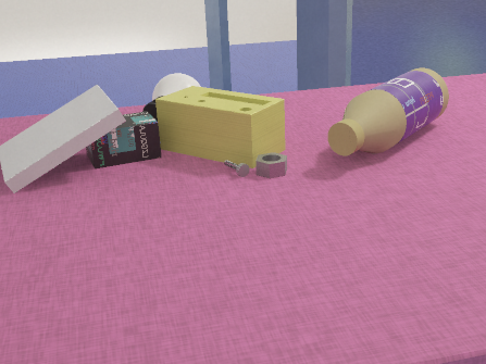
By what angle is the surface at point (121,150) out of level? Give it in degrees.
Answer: 90
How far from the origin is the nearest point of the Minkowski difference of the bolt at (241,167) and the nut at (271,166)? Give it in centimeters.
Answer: 0.6
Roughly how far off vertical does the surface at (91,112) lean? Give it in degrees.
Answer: 64
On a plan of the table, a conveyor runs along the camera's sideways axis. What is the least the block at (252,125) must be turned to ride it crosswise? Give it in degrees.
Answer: 55
